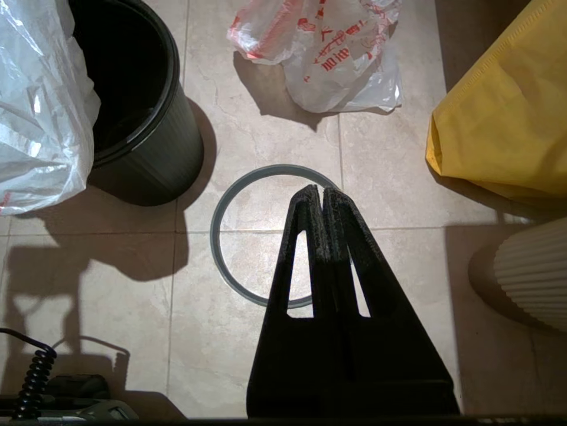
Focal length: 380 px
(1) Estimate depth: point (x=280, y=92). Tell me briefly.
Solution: I'd estimate 0.745 m.
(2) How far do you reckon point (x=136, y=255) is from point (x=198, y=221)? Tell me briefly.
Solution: About 0.124 m.
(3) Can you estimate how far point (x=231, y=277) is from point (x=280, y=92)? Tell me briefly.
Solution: roughly 0.368 m
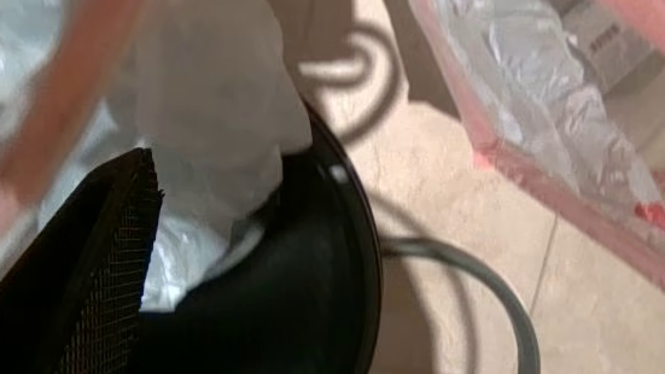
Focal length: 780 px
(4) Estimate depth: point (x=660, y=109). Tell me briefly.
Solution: I'd estimate 0.543 m.
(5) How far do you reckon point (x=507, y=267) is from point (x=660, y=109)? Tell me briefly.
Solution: About 0.182 m.
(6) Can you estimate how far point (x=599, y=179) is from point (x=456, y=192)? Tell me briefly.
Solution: roughly 0.220 m
